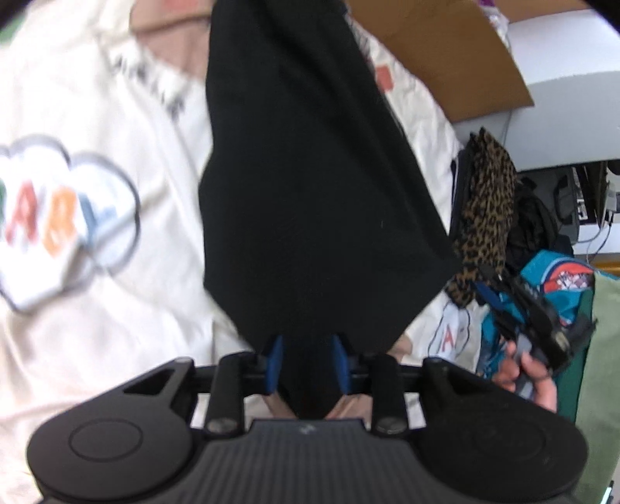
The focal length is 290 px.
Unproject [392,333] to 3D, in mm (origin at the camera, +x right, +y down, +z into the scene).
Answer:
(99, 74, 317)

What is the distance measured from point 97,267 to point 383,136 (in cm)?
33.1

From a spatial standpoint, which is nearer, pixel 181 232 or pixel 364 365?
pixel 364 365

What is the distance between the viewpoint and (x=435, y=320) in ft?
1.284

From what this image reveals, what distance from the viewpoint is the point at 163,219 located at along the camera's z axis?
173mm

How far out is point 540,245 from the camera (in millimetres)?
546

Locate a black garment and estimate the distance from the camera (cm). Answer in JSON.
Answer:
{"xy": [310, 185], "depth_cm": 24.9}

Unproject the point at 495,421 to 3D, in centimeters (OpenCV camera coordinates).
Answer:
(4.4, 3.6, 5.0)

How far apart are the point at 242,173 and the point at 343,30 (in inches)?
10.33

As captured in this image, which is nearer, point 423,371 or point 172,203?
point 423,371

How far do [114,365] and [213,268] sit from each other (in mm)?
97

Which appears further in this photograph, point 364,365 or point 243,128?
point 243,128

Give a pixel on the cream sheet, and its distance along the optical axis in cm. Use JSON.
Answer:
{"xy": [97, 318], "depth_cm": 14.2}

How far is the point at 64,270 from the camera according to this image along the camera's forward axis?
0.424ft

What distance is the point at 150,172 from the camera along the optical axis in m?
0.166

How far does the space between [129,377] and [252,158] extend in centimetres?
18.5

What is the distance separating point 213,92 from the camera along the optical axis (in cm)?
19.1

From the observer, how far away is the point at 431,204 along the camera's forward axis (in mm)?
381

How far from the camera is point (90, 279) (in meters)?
0.141
